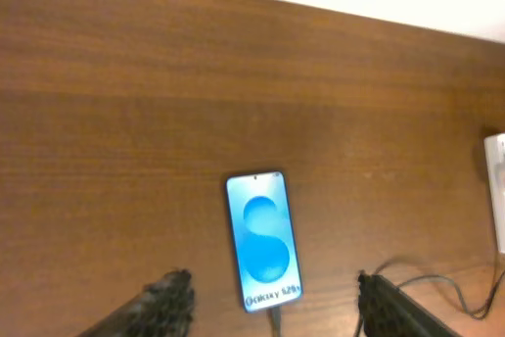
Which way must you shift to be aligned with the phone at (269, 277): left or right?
left

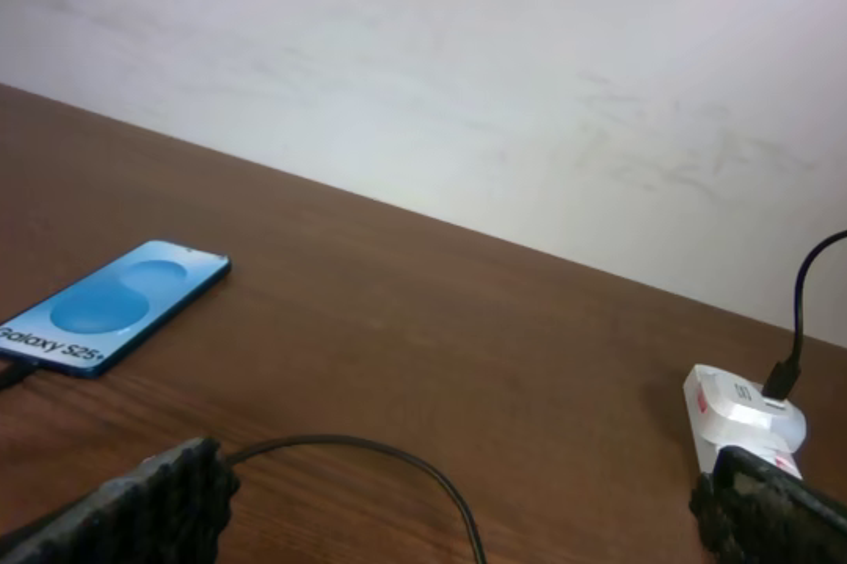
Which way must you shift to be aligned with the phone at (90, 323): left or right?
left

